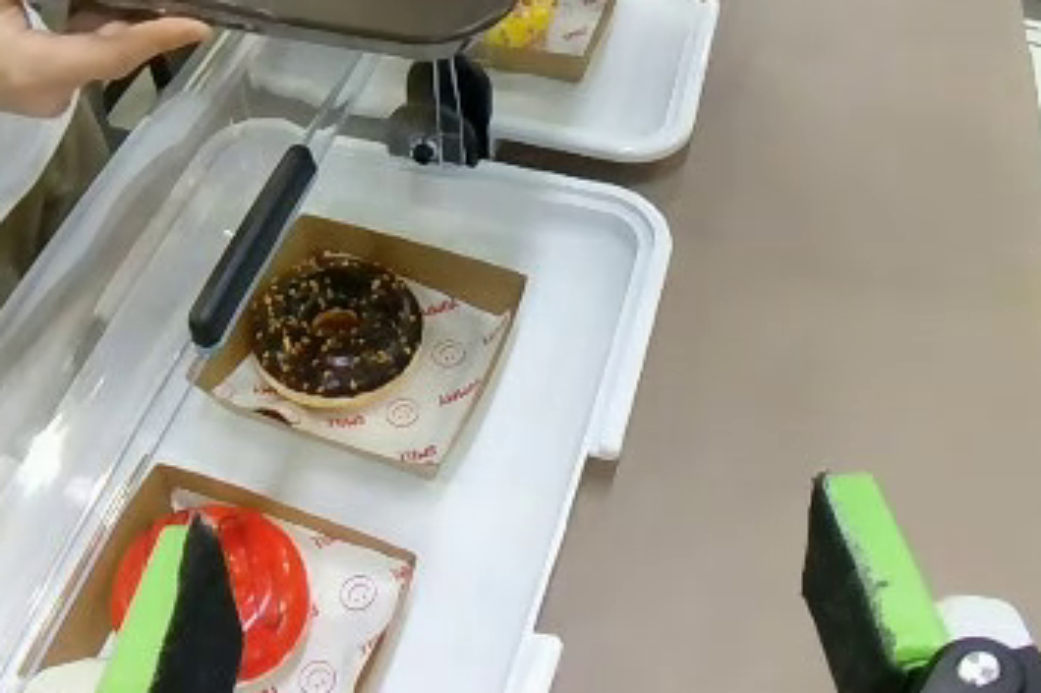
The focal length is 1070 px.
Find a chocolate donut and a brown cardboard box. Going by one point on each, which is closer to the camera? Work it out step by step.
Chocolate donut: pixel (337, 325), depth ≈ 56.4 cm
Brown cardboard box: pixel (552, 63), depth ≈ 71.5 cm
Comparison: 56.4 < 71.5
Closer: chocolate donut
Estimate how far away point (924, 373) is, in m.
0.557
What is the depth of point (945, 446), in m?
0.525
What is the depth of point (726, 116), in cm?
70.8
